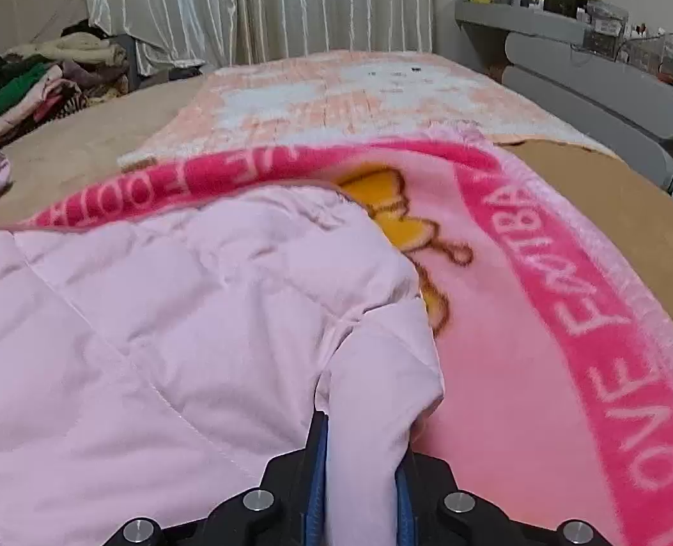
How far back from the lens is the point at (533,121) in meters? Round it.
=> ~0.59 m
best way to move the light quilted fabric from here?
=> keep a firm pinch, lift slowly
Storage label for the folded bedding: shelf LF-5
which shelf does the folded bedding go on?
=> The folded bedding goes on shelf LF-5.
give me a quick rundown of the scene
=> A gripper is pinching a fold of pale pink quilted fabric, which lies over a bright pink fleece with lettering and a yellow cartoon design. Behind that is a peach and white patterned cover on a tan surface. There's a heap of clothes at the back left, shiny curtains behind, and grey furniture with small items on the right.
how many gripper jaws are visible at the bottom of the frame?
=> two
